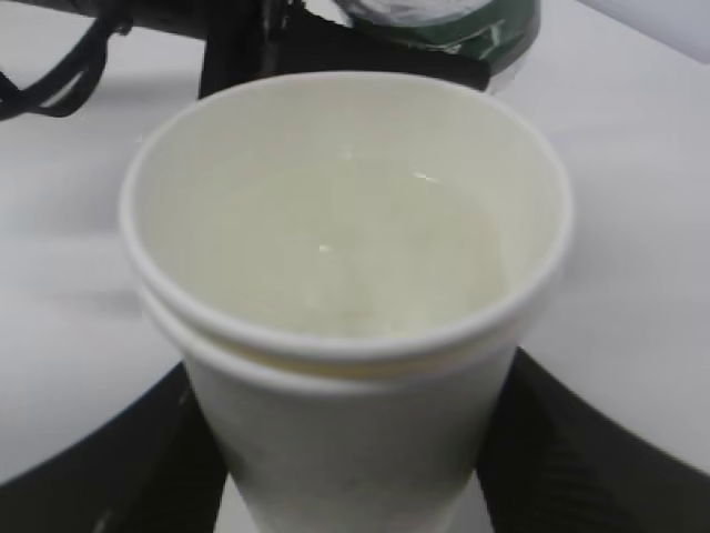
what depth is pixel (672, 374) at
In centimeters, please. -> 19.8 centimeters
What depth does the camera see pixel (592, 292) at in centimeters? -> 23.2 centimeters
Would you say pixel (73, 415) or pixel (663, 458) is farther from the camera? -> Pixel (73, 415)
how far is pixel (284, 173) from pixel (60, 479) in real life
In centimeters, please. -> 6.6 centimeters
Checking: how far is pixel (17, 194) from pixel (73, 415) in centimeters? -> 16.4 centimeters
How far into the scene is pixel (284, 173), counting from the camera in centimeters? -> 11.2 centimeters
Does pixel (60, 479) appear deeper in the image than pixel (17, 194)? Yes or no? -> No
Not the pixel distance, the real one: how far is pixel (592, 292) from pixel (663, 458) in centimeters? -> 17.2 centimeters
